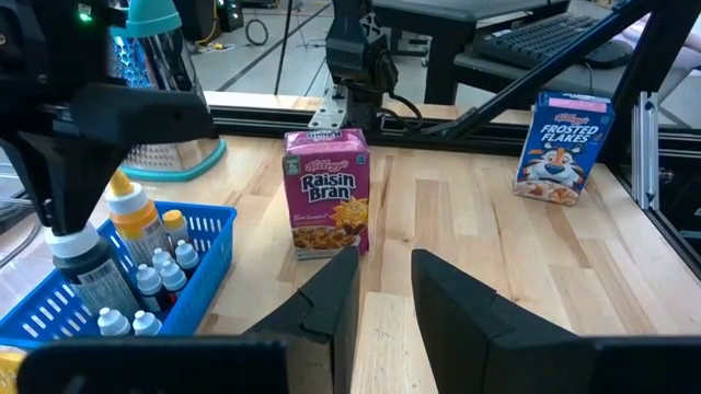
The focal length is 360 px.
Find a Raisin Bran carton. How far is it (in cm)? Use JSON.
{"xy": [326, 153], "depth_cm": 29.0}
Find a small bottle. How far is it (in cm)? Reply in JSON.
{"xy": [186, 253], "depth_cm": 30.9}
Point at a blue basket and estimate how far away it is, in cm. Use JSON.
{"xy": [49, 317], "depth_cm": 26.0}
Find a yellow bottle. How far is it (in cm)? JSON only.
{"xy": [135, 217], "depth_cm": 28.7}
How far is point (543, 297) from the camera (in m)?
0.32
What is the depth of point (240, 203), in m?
0.43
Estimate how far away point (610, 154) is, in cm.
49.9
